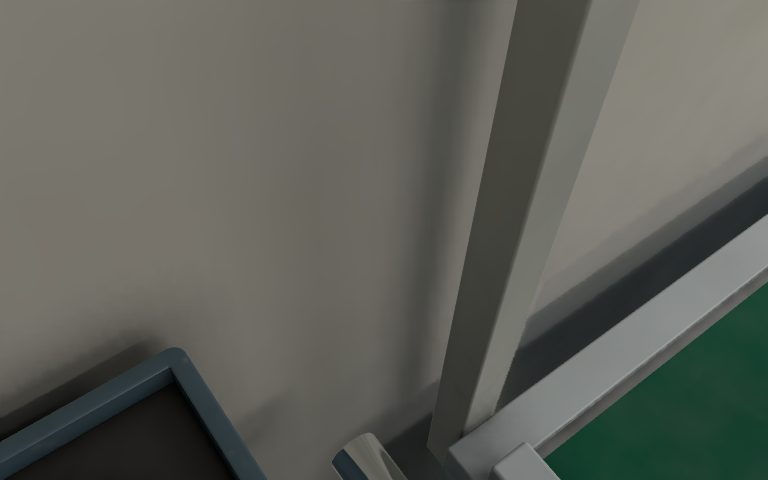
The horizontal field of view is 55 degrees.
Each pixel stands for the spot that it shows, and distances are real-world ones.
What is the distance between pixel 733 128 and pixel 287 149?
1.593 ft

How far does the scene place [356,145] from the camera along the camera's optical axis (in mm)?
314

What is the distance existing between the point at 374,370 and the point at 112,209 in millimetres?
280

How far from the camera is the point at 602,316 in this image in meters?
0.799

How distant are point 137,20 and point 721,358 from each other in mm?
492

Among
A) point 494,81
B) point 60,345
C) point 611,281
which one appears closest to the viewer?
point 60,345

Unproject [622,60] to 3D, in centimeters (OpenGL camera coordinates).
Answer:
(13.5, 10.2, -41.4)

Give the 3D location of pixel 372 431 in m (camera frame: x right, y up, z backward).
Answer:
(-0.009, -0.153, -0.583)

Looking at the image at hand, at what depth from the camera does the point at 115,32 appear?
208mm

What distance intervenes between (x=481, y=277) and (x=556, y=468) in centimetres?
19.4

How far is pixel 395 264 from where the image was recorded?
41.2cm

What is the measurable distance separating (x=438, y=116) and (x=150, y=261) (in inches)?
5.65

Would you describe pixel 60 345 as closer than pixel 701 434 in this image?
Yes

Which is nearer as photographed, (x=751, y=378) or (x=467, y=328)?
(x=467, y=328)

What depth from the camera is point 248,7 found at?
23.1 centimetres

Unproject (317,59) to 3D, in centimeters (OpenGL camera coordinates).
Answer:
(-2.4, 6.5, -26.5)

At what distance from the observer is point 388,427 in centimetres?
60.1

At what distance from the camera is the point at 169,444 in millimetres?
279

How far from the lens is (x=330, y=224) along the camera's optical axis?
343 mm

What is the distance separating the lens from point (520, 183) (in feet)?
0.998

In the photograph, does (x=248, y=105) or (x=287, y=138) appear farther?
(x=287, y=138)

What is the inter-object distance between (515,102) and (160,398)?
0.181 meters

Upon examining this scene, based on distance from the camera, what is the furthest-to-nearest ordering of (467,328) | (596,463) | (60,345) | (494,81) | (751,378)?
1. (751,378)
2. (596,463)
3. (467,328)
4. (494,81)
5. (60,345)
